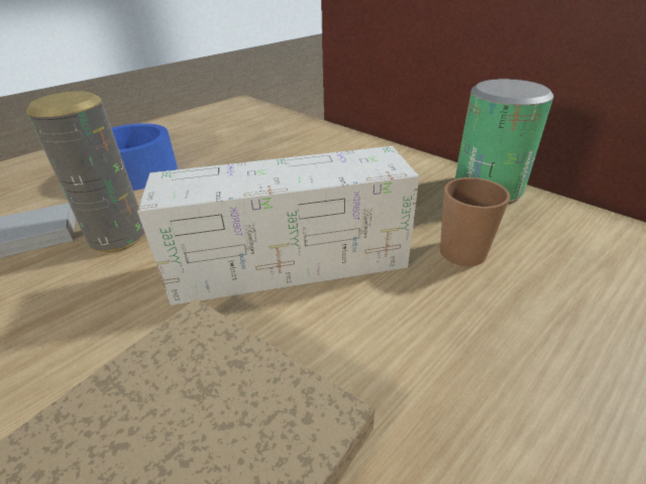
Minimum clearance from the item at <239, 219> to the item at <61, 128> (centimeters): 5 cm
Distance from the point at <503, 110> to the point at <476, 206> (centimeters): 12 cm
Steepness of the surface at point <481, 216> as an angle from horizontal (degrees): 86 degrees
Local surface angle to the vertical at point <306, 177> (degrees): 90 degrees
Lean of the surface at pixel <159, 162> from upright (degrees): 0 degrees
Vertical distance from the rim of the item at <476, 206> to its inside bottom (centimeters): 6 cm
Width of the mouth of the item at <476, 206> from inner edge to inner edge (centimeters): 5 cm
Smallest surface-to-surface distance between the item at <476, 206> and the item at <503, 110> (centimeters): 7 cm
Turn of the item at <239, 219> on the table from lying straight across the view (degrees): 12 degrees
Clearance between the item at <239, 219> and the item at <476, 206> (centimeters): 3 cm
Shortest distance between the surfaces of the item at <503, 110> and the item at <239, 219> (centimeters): 11 cm
